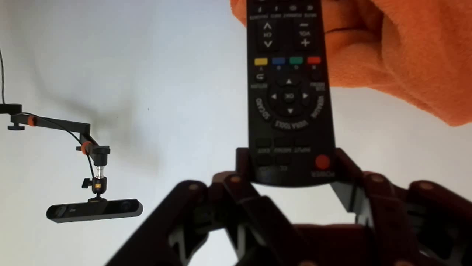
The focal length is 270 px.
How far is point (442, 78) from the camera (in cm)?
15.8
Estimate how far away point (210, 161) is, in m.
0.603
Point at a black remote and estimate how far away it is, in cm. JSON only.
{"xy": [290, 111], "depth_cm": 15.1}
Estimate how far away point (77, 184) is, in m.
0.790
